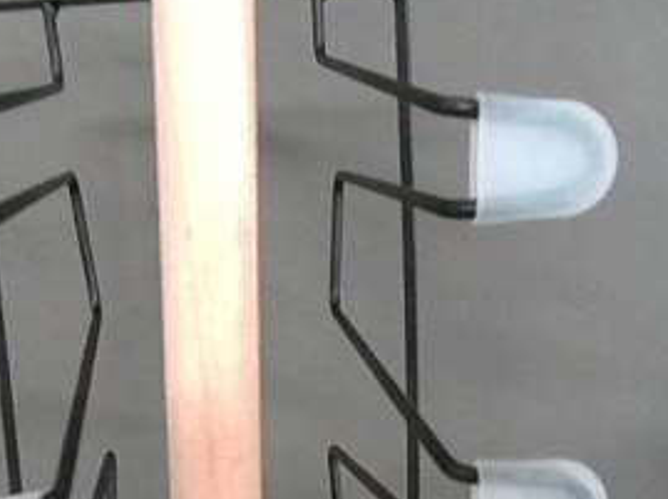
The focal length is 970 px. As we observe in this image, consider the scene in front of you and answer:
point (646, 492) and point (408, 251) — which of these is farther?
point (646, 492)

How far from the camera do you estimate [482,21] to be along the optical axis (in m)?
0.416

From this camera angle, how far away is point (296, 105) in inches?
16.06

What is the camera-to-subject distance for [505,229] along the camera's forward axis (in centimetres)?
42.7

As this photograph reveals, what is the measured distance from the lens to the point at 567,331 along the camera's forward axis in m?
0.437

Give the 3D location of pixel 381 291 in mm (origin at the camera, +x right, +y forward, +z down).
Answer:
(20, 421, 19)

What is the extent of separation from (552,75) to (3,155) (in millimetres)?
229

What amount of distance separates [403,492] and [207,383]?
1.029 ft

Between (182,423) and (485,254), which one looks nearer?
(182,423)

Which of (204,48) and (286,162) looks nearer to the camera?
(204,48)

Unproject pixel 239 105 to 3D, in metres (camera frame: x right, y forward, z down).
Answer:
(-0.013, 0.138, -0.020)

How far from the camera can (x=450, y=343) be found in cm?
42.9

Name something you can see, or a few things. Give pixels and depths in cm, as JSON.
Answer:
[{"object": "black cup holder", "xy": [43, 408], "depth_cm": 40.2}]

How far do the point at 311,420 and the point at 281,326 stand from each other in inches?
1.77

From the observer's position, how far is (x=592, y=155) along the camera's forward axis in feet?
0.538

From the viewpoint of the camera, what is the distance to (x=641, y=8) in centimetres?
42.6

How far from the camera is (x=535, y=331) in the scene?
434 mm

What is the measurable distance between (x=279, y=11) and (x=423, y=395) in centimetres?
17.4
